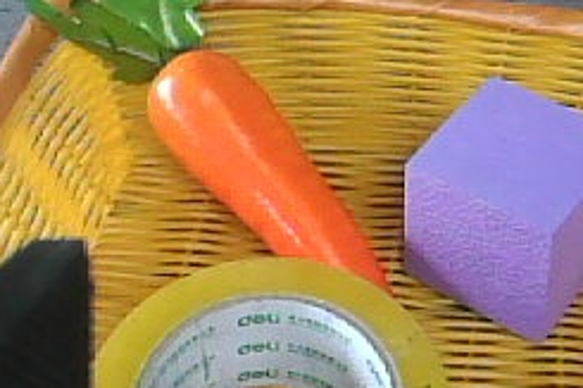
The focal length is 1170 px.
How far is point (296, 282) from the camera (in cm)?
38.9
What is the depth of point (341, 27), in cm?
49.0
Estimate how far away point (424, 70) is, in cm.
49.4
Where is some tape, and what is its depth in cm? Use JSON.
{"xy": [253, 322], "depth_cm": 38.9}
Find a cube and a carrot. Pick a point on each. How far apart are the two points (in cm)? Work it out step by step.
Cube: pixel (512, 189), depth ~ 40.9 cm
Carrot: pixel (215, 117), depth ~ 44.0 cm
Gap in the image plane ~ 11.1 cm
Depth gap = 44.0 - 40.9 = 3.1 cm
Straight-line distance = sqrt(gap in the image plane**2 + depth gap**2) = sqrt(11.1**2 + 3.1**2) = 11.5 cm
